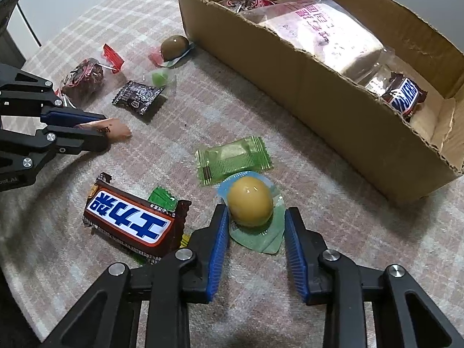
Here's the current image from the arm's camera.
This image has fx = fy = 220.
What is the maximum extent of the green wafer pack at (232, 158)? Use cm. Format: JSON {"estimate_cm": 4.7}
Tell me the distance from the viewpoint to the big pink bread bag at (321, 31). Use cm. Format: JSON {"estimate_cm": 14.6}
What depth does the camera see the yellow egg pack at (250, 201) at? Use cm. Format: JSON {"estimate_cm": 11.4}
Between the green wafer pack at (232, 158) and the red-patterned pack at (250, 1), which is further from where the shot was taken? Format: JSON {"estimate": "red-patterned pack"}
